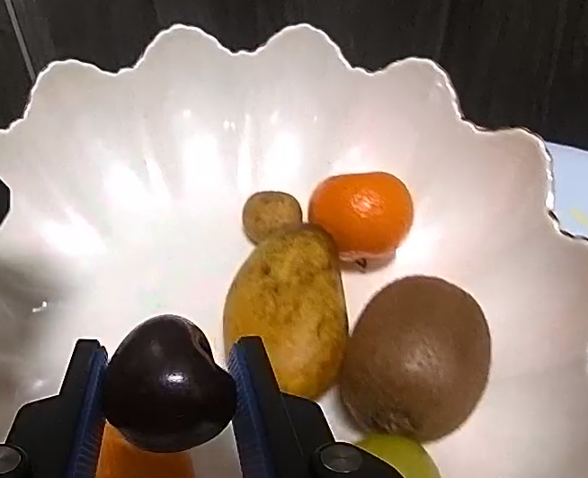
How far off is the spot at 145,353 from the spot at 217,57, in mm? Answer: 189 millimeters
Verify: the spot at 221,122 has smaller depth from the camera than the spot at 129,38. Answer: yes
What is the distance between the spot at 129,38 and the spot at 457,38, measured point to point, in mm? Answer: 375 millimeters
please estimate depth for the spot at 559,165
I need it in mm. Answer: 314 millimeters
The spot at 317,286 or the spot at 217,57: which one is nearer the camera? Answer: the spot at 317,286
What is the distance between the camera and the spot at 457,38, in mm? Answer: 587 millimeters
